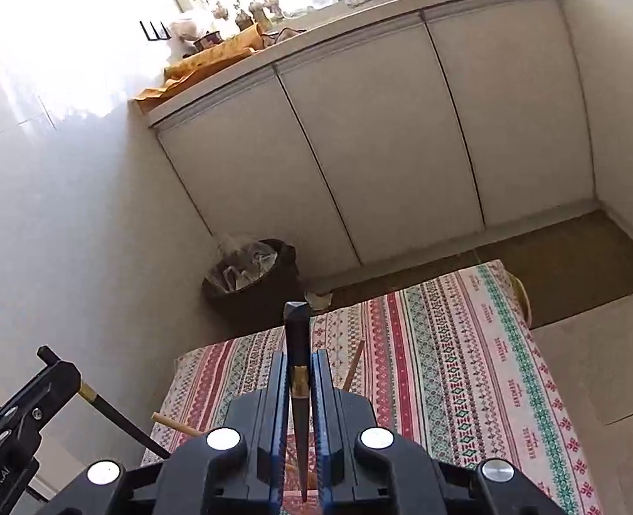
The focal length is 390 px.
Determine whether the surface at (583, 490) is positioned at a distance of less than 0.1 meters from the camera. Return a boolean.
false
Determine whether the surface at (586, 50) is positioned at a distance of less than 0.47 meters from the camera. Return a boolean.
false
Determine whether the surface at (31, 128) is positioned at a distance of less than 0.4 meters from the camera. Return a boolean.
false
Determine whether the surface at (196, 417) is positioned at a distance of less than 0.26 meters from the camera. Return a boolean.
false
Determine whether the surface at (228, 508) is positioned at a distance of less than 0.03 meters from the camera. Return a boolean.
false
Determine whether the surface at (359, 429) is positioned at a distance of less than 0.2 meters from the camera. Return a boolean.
true
